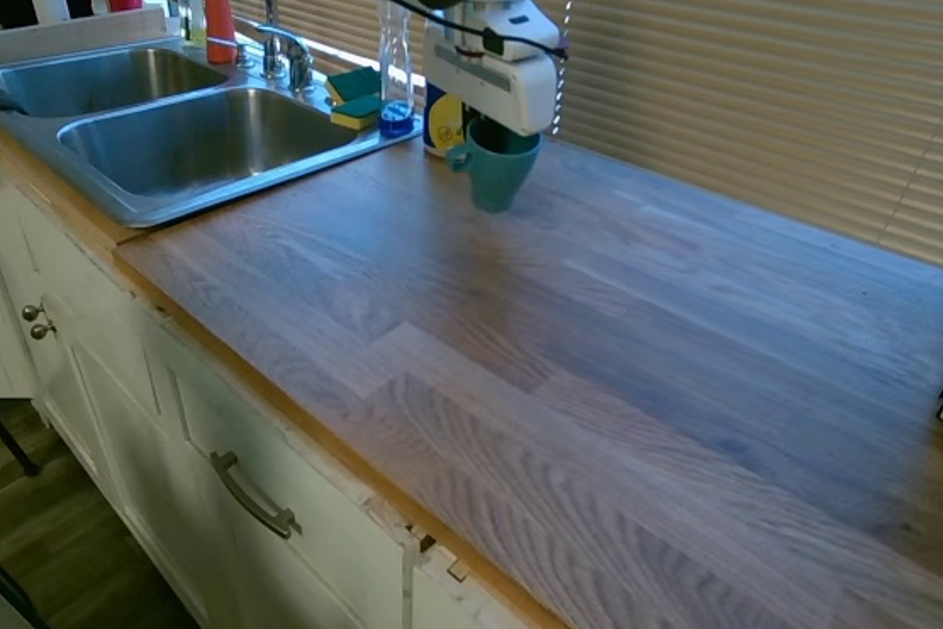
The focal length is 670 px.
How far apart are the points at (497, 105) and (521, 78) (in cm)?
6.3
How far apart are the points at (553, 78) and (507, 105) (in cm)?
5.5
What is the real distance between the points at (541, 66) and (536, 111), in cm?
4.2
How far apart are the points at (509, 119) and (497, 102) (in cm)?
2.4
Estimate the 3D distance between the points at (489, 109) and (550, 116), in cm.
7.6
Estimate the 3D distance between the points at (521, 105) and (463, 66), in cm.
10.7
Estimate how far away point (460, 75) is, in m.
0.745
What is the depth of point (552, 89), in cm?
65.6
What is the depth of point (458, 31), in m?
0.674
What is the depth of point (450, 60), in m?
0.758
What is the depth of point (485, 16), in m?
0.650
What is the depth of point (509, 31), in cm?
63.9
